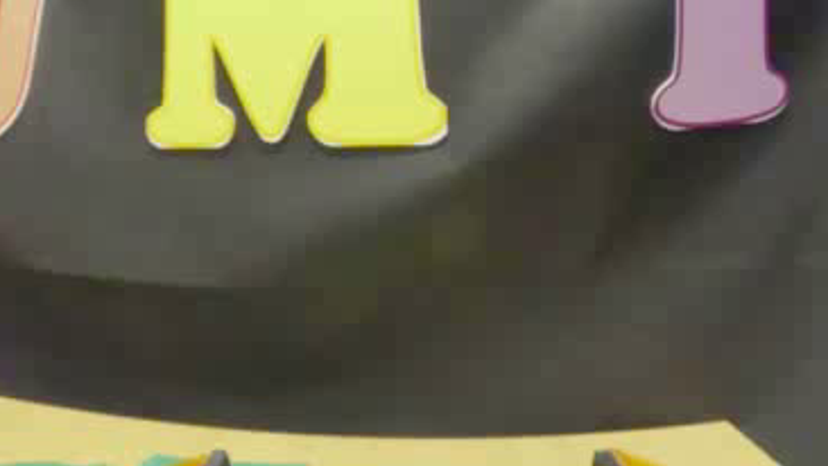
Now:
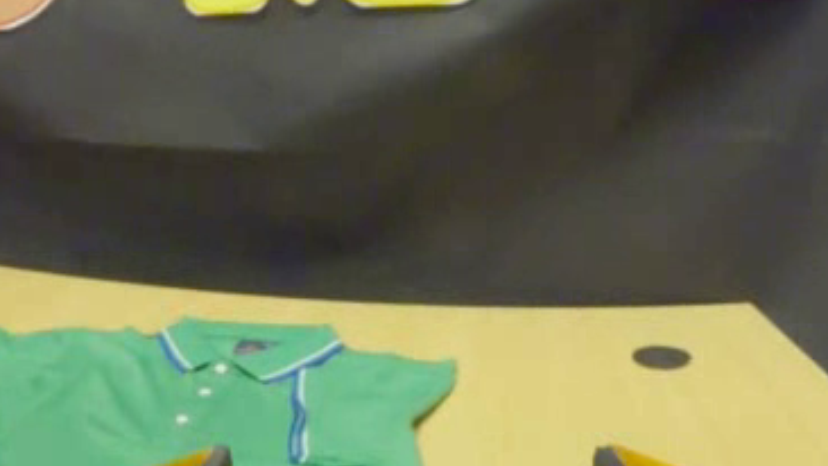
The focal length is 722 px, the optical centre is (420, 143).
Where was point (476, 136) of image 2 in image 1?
[448, 272]
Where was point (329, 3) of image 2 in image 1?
[295, 141]
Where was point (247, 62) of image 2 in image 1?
[212, 197]
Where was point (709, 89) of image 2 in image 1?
[682, 218]
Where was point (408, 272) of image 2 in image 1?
[382, 405]
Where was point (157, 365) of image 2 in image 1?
out of view
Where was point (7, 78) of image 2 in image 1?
out of view
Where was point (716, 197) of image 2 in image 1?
[690, 323]
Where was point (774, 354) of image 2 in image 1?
out of view
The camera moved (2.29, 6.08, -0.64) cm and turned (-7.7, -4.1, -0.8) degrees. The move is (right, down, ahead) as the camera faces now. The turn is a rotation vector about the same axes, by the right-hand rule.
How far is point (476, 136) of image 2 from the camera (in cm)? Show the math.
Match in image 1: (448, 272)
Lens distortion: too large to triangulate
Depth by eye ≈ 76.6 cm
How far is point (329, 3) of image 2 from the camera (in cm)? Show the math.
Match in image 1: (295, 141)
Lens distortion: too large to triangulate
Depth by eye ≈ 76.8 cm
